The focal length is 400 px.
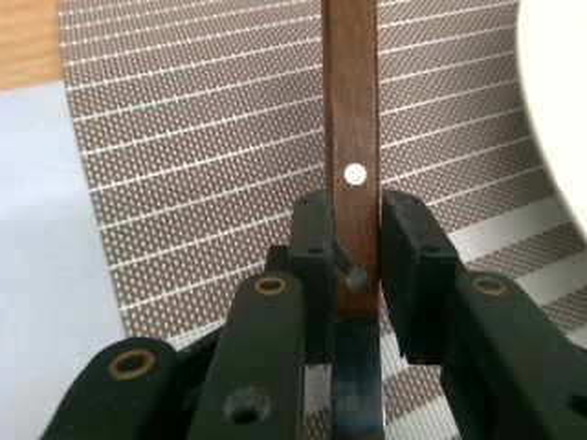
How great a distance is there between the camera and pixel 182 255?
126 mm

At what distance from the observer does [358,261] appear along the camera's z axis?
9.8cm

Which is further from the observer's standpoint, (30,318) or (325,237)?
(30,318)

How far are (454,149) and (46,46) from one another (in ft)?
0.552

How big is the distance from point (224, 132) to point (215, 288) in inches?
2.15

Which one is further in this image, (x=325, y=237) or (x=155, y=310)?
(x=155, y=310)

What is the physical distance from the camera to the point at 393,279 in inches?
3.46

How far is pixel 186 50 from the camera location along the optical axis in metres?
0.153

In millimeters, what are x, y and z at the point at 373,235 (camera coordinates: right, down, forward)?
(20, 4, 98)

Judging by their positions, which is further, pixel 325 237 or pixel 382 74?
pixel 382 74

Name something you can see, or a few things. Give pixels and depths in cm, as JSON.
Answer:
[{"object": "wooden-handled knife", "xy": [351, 138], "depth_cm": 9.9}]

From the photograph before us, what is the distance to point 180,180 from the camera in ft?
0.439

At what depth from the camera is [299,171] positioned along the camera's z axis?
0.457ft

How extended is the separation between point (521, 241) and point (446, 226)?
0.095 ft

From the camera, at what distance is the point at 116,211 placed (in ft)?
0.420

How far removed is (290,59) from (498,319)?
0.415 feet

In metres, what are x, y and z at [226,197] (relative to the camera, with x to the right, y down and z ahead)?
(-0.022, -0.008, 0.133)

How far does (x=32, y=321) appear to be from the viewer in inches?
4.53
